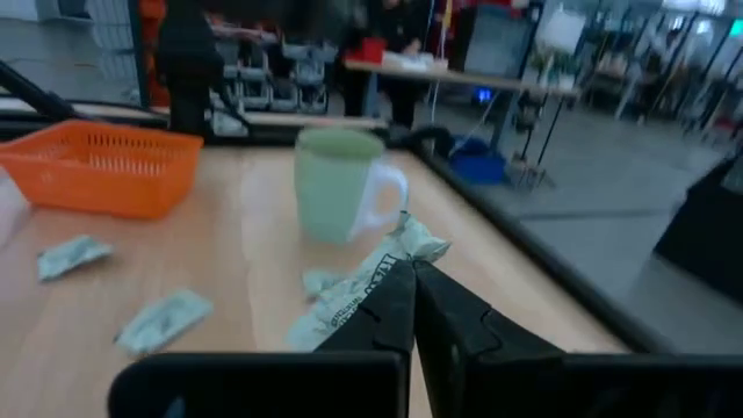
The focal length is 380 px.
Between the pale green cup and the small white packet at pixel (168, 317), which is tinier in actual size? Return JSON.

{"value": "small white packet"}

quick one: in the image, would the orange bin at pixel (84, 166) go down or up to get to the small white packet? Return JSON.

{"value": "down"}

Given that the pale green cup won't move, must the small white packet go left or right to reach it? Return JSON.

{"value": "right"}

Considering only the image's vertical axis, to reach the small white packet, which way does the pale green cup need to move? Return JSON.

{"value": "down"}

